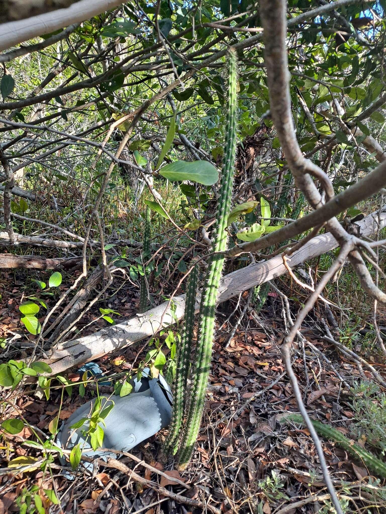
**Question:** which is bigger between the cactus rib at pixel (212,282) and the green leaf at pixel (191,172)
**Answer:** cactus rib

**Question:** Can you see whether the yellowing leaf at pixel (241,210) or the cactus rib at pixel (212,282) is farther from the camera?
**Answer:** cactus rib

